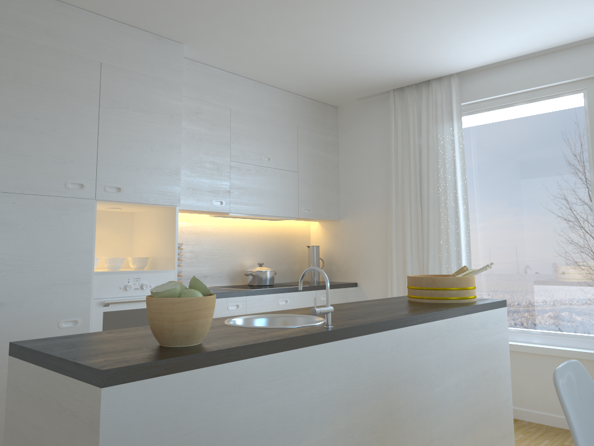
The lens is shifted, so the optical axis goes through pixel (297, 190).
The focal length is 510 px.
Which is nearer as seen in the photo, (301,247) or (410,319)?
(410,319)

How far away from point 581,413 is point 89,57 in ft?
9.91

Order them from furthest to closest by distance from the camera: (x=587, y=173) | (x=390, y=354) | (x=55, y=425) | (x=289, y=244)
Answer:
(x=289, y=244) > (x=587, y=173) > (x=390, y=354) > (x=55, y=425)

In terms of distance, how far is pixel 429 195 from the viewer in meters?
4.33

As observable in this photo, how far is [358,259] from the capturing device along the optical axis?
490cm

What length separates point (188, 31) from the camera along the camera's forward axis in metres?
3.44

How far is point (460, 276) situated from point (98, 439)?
2247 mm

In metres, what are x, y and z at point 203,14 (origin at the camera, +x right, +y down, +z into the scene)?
(-0.58, -1.10, 3.20)

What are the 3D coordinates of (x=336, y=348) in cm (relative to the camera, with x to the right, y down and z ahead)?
(14, 55, 179)

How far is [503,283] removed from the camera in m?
4.04

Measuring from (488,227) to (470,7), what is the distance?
182 centimetres

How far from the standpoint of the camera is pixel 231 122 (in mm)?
4176

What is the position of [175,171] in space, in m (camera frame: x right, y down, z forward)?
(-0.83, -0.13, 3.50)

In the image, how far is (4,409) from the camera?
2614mm

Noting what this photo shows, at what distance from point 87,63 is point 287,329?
2193mm

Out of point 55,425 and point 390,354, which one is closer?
point 55,425

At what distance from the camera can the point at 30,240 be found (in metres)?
2.78

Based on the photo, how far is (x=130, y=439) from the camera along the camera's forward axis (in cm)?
121

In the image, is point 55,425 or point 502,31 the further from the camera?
point 502,31

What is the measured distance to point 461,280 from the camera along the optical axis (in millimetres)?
2762

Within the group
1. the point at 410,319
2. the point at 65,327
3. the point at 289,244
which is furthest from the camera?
the point at 289,244

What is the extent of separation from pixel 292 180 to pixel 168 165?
56.9 inches

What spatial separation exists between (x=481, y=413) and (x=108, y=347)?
6.34 ft
